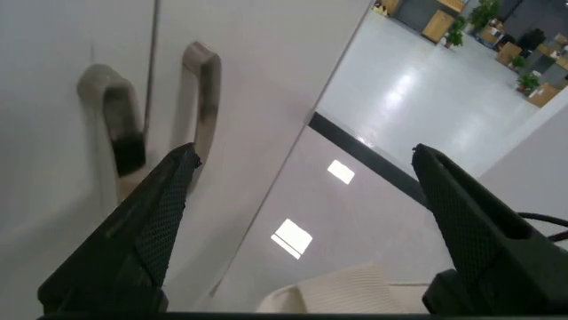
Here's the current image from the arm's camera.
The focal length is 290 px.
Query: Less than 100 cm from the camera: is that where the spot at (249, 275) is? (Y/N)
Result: Y
